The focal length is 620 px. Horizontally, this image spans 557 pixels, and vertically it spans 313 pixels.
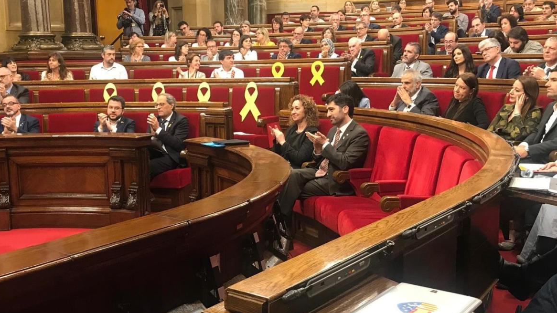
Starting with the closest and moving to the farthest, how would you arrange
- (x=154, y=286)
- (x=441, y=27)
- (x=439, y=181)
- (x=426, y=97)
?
(x=154, y=286) → (x=439, y=181) → (x=426, y=97) → (x=441, y=27)

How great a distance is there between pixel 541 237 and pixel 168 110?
9.43ft

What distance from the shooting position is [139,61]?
24.9ft

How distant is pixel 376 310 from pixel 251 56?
6.94m

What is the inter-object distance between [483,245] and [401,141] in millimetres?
1681

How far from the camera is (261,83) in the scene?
5.58m

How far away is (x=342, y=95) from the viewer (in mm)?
4042

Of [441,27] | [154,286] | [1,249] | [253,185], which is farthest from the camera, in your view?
[441,27]

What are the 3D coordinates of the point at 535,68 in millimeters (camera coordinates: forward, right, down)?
(4712, 1933, -658)

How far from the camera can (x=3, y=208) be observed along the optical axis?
432cm

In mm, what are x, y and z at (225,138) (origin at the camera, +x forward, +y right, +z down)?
(4943, -427, -143)

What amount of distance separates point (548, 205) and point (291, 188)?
1.60 m

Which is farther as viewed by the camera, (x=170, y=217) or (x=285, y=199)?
(x=285, y=199)

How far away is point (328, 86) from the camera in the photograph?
6.29 m

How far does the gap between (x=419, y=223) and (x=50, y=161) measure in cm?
338

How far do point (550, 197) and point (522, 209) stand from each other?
97cm

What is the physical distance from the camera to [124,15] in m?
10.3

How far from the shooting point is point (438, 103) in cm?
487

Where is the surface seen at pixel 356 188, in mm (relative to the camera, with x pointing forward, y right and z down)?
(4007, 504, 209)

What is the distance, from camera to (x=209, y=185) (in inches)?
155

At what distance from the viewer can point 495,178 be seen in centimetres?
215

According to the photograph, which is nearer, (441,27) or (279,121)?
(279,121)

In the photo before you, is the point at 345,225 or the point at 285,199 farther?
the point at 285,199
